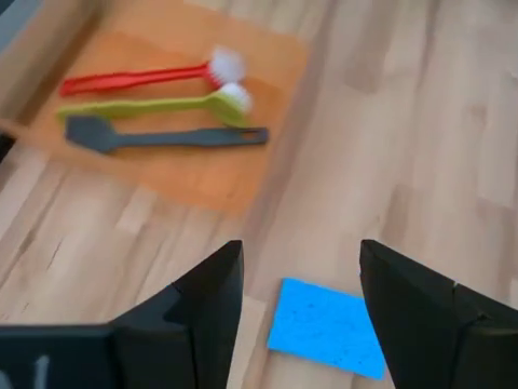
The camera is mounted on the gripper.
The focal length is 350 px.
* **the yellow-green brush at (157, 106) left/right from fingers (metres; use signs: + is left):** 0.13
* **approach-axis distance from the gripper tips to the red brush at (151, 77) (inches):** 12
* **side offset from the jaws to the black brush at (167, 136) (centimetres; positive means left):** 12
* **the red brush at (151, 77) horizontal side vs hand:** left
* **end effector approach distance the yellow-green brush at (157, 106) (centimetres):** 28
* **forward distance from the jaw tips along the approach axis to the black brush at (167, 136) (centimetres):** 26
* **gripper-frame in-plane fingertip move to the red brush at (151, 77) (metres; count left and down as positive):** (0.14, -0.05)
